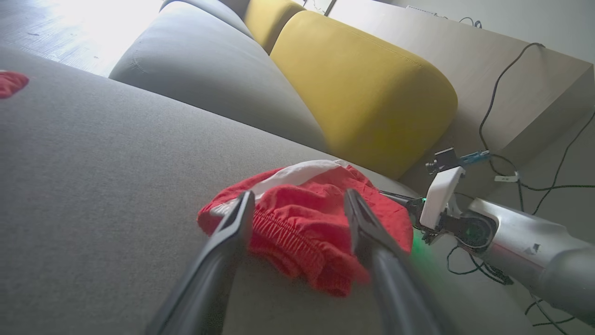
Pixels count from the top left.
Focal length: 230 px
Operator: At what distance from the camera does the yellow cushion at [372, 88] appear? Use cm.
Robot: 69.9 cm.
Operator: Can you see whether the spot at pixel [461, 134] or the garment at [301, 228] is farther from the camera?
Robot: The spot at pixel [461, 134].
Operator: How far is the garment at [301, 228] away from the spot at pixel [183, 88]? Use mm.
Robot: 472 mm.
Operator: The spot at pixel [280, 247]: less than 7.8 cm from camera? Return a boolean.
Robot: False
